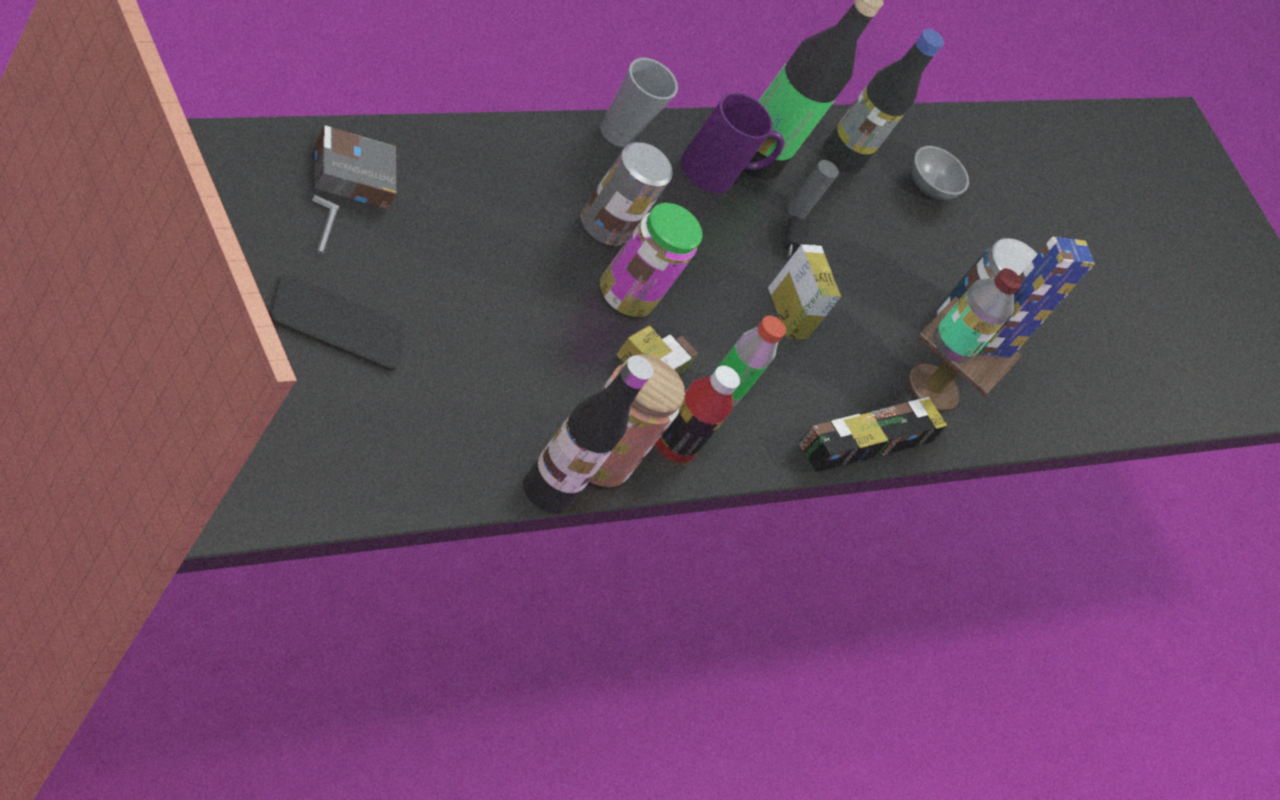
From where the picture was taken, the hex key at (328,221) is about 11.4 feet away.
The point at (958,408) has a depth from the camera of 12.4 feet.
Relative to the camera, the bowl at (939,173) sits at a depth of 13.2 feet.
